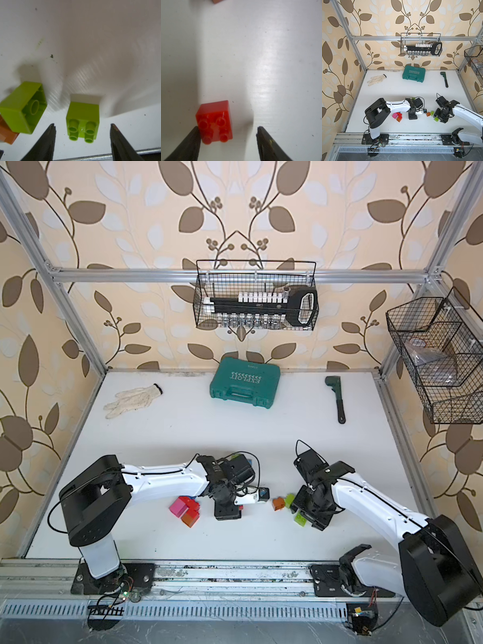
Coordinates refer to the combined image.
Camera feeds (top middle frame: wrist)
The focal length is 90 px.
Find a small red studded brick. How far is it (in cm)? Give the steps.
Position in the image: (214, 122)
Endpoints: (197, 125), (230, 120)
Apparent span = √((230 − 197)² + (125 − 120)²) = 33 px
Real span ≈ 3.1 cm
Distance = focal length × real span ÷ apparent span = 90 × 3.1 ÷ 33 = 8.5 cm
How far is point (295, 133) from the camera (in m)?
0.111
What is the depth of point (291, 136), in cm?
11.2
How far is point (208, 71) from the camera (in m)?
0.092
